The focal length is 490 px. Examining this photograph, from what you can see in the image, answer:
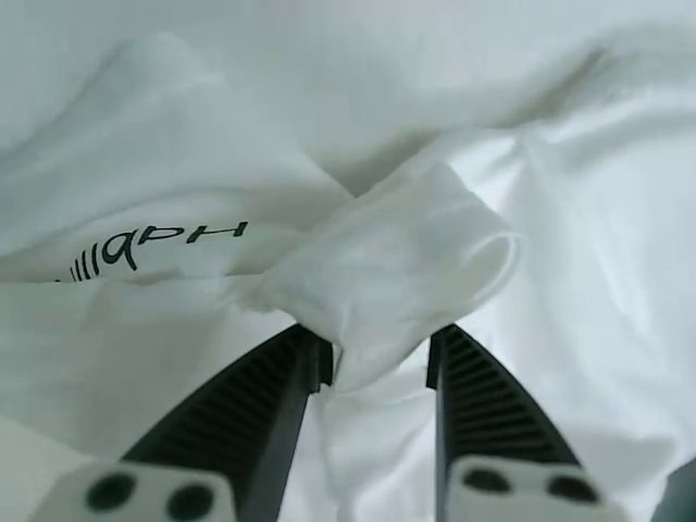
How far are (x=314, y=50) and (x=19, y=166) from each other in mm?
100

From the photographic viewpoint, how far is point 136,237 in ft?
0.497

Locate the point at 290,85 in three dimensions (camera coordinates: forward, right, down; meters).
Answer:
(0.149, -0.020, -0.054)

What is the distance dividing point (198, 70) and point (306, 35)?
34mm

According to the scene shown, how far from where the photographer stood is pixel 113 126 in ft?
0.499

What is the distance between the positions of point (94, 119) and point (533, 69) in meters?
0.134

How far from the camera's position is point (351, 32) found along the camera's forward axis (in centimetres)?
14.5

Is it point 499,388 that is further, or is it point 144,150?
point 144,150

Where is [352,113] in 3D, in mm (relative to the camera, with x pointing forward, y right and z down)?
(152, -2, -46)

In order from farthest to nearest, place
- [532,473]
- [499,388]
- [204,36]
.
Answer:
[204,36] > [499,388] > [532,473]

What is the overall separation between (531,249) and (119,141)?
0.133 m

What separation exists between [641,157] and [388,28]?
0.088m

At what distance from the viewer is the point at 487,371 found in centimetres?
10.7

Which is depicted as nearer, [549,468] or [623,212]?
[549,468]

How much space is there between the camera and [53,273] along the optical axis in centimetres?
15.5

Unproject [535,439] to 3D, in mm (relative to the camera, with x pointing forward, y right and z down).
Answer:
(87, 31, 32)

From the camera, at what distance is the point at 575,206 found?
15.0 cm

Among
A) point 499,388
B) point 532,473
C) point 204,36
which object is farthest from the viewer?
point 204,36

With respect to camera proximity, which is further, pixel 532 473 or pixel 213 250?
pixel 213 250

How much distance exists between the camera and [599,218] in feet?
0.501

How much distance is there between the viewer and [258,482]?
0.084 m

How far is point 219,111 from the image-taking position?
15.1 centimetres
